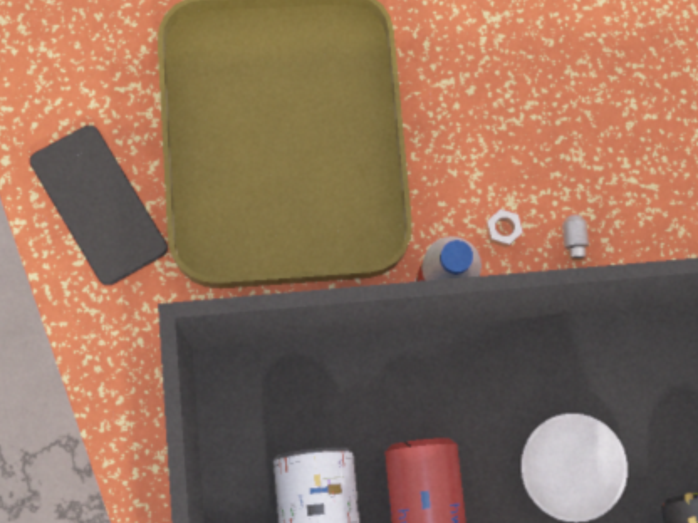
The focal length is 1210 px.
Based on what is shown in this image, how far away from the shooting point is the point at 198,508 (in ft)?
3.631

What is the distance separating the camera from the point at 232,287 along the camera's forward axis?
1.212 metres

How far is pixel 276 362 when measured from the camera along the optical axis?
1.196 metres

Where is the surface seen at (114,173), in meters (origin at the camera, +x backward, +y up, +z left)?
(-1.229, 0.088, 0.234)

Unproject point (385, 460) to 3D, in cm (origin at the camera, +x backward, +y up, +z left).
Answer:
(-117.8, -19.4, -3.5)

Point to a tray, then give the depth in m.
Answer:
(282, 138), 1.250 m

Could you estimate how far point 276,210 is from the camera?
123.2 cm

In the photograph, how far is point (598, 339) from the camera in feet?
3.980

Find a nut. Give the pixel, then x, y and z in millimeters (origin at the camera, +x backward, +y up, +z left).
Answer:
(510, 222), at (-1233, 40, -166)

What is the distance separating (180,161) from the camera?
1.240 metres

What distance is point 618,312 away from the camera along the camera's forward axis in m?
1.220

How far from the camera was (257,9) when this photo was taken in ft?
4.203
